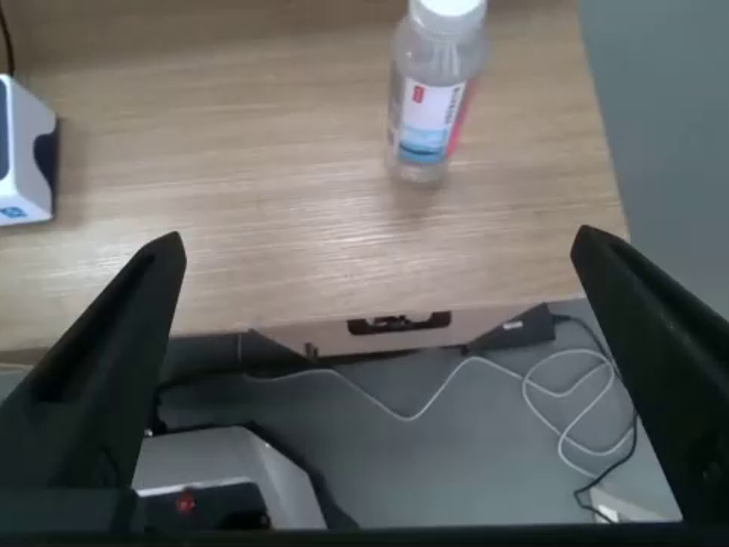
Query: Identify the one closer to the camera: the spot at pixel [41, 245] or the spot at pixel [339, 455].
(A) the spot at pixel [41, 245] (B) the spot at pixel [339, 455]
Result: A
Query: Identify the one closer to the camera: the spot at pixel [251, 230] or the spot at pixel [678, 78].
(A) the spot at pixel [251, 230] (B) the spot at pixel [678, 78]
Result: A
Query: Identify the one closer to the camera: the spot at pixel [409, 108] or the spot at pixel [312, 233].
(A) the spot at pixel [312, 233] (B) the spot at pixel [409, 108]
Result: B
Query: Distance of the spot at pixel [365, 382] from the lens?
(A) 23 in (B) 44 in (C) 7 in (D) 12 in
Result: B
